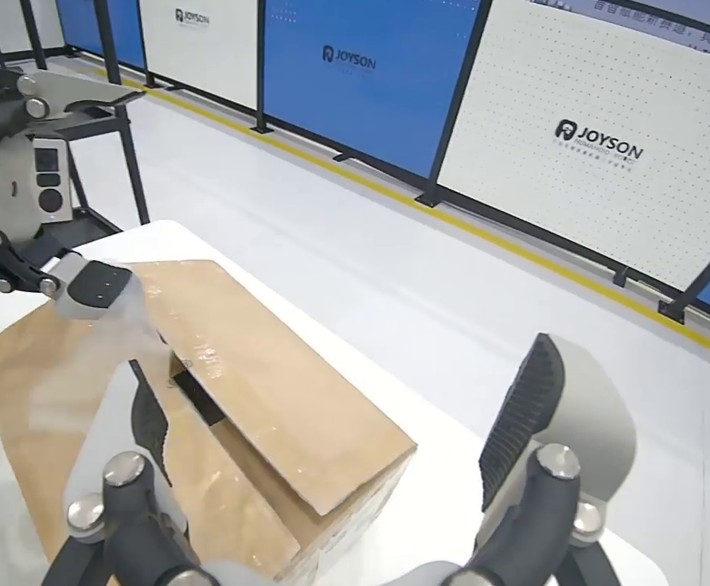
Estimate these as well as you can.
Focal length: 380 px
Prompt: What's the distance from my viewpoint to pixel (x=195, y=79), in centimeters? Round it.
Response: 299

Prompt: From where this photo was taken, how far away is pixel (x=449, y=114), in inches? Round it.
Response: 87

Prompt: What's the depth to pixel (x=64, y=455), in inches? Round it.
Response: 10

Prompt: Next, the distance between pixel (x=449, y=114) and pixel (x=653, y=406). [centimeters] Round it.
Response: 174

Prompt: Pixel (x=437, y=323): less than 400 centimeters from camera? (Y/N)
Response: Y

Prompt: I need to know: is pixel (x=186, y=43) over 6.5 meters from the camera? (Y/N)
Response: N

